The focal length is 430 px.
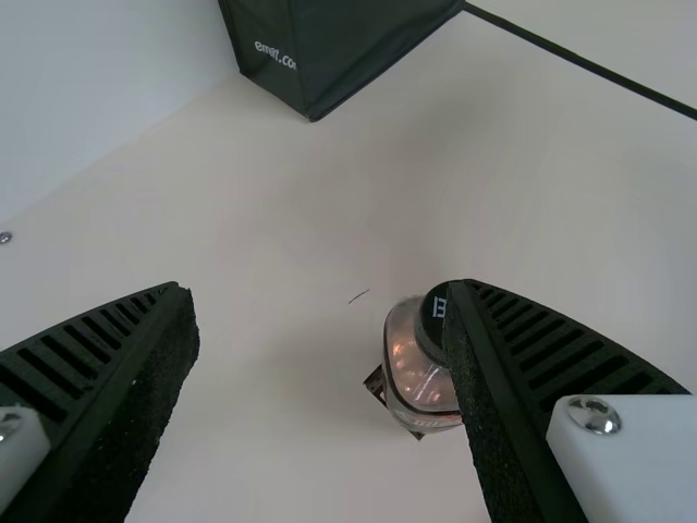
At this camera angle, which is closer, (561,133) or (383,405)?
(383,405)

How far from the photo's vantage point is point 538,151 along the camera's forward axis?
1.466 feet

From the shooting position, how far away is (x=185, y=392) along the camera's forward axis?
342 millimetres

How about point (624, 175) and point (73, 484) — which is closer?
point (73, 484)

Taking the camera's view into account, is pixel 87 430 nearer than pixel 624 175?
Yes

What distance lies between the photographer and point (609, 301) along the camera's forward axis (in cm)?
36.6

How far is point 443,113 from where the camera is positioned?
18.81 inches

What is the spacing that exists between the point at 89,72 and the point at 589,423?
0.486m

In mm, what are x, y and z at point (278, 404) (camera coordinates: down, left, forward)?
(118, 55, 335)

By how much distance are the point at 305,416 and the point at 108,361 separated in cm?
26.5

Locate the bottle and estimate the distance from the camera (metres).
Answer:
(420, 376), 0.215 metres

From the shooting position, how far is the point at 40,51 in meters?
0.365

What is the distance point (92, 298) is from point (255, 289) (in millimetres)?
151

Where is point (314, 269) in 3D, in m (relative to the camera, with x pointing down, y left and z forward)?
(0.014, 0.031, 0.391)

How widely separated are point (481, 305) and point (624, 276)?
343mm

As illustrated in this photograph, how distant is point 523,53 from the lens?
0.521 meters

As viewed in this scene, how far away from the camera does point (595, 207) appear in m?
0.411

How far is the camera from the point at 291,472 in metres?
0.312
